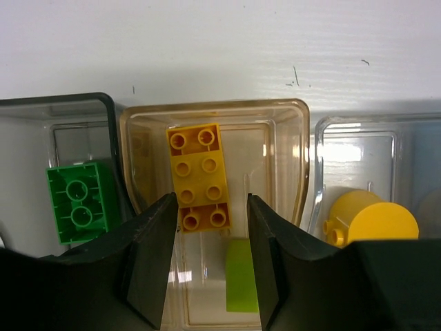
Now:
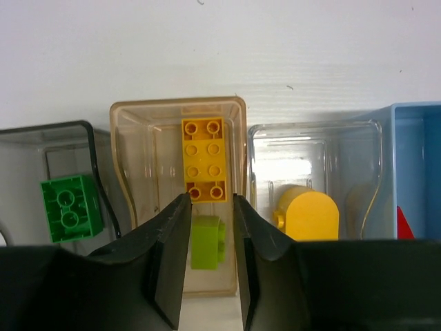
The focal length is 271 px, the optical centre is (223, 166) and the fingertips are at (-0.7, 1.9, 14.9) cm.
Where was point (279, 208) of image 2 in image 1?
[333, 218]
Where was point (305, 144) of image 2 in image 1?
[368, 137]
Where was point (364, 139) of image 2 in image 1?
out of view
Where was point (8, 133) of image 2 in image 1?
[8, 106]
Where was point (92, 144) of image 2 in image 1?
[112, 123]
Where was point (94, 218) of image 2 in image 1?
[110, 216]
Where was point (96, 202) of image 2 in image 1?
[114, 195]
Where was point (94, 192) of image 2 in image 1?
[112, 184]
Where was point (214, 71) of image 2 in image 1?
[269, 36]
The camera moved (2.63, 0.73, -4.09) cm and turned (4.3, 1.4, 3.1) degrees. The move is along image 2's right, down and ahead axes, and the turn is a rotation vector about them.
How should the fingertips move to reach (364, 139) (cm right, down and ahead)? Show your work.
Match in image 1: out of view, so can't triangulate
Depth by eye ≈ 16.9 cm
Right of the camera = (x - centre x) · depth / focal length = (364 - 223) · 16.9 / 271 = 8.8 cm
Down from the camera = (y - centre y) · depth / focal length = (139 - 166) · 16.9 / 271 = -1.7 cm
Offset = (right, down, depth) - fingertips = (8.8, -1.7, 16.9) - (-0.7, 1.9, 14.9) = (9.5, -3.6, 2.0) cm
Is that point where the fingertips would close? no
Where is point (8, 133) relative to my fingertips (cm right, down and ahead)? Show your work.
Match in image 1: (8, 106)
Lens distortion: too large to triangulate
Depth by eye ≈ 15.8 cm
Right of the camera ≈ -12.7 cm
Down from the camera ≈ -1.9 cm
Offset = (right, down, depth) - fingertips = (-12.7, -1.9, 15.8) - (-0.7, 1.9, 14.9) = (-12.0, -3.8, 0.9) cm
Is that point where the fingertips would close? no
